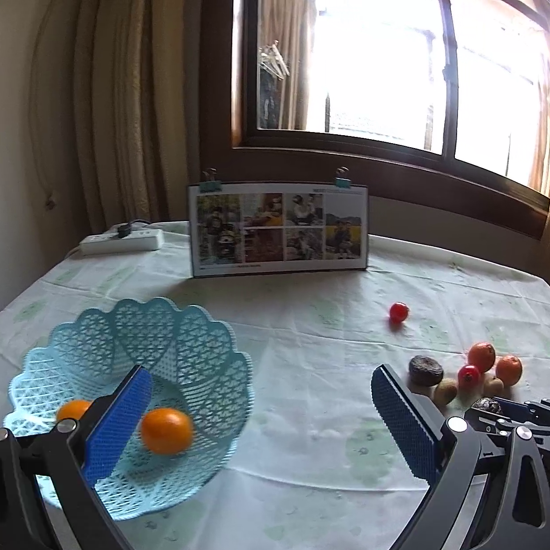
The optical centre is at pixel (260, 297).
What are the coordinates, in cm, of the white power strip in a camera-centered frame with axes x right, y down, z forward?
-27.6, -10.1, 49.4
